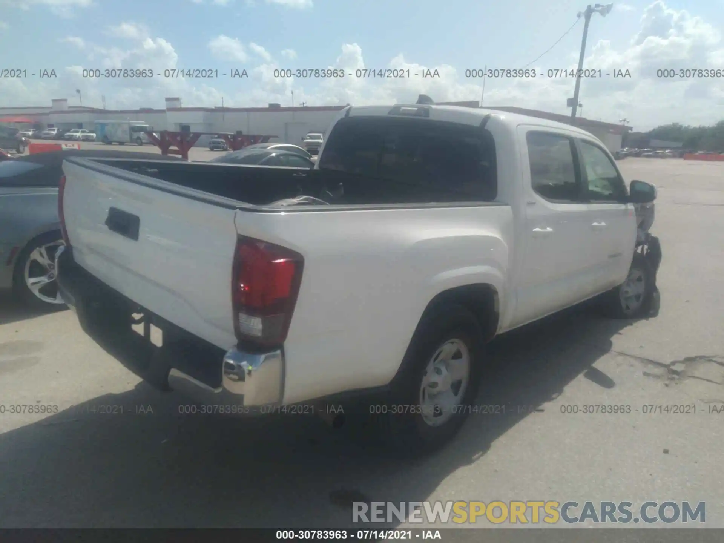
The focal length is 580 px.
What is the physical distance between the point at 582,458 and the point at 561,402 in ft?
2.46

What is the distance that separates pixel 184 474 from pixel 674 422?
3.36 meters

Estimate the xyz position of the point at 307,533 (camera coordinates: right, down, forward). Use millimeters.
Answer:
(-269, 1301, 2895)

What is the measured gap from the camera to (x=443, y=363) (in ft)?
11.6

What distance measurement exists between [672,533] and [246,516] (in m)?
2.22

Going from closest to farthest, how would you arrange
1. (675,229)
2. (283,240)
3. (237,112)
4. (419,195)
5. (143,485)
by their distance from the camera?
(283,240)
(143,485)
(419,195)
(675,229)
(237,112)

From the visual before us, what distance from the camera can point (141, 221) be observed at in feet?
9.59

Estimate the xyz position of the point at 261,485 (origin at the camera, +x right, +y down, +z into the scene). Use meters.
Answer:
(-0.56, 1.19, 3.23)

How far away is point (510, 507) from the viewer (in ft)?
10.4

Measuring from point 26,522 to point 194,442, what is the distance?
0.98 metres

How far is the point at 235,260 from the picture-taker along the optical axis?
2.41 metres

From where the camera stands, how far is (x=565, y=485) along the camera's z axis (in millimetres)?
3363

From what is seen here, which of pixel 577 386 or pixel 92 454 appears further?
pixel 577 386

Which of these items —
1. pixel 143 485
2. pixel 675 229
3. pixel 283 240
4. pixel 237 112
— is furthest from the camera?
pixel 237 112

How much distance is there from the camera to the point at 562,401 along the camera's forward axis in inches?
173

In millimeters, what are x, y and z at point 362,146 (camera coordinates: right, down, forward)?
(8, -1014, 4711)

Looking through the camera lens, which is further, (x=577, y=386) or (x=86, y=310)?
(x=577, y=386)

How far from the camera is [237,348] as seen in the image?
2467 mm

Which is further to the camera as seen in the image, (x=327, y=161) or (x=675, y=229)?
(x=675, y=229)

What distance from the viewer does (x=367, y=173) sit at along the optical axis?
4.68 metres

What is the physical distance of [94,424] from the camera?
3775 mm

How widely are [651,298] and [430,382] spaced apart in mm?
4084

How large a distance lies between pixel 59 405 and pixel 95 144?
175ft
